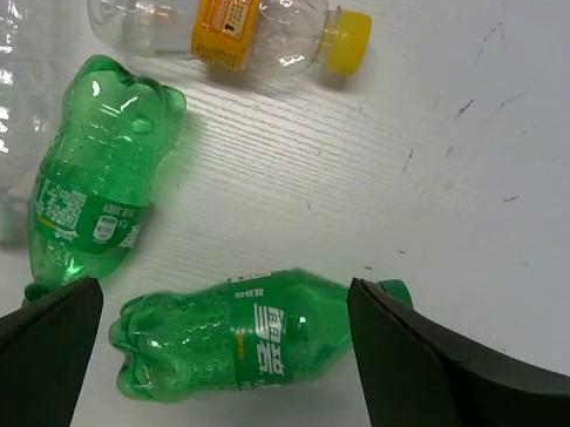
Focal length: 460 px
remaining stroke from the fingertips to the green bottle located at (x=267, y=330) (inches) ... 1.0
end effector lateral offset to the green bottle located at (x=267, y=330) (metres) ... right 0.018
